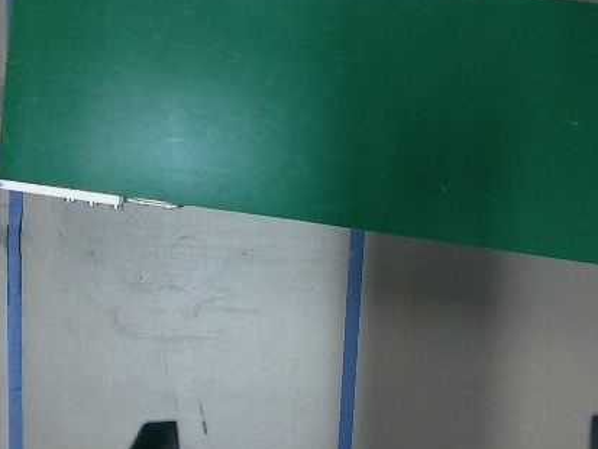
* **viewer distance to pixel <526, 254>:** 17 in.
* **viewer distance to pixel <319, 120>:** 15 in.
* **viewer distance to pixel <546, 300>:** 18 in.
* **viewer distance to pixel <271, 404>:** 19 in.
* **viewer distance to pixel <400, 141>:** 15 in.
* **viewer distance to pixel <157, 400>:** 20 in.
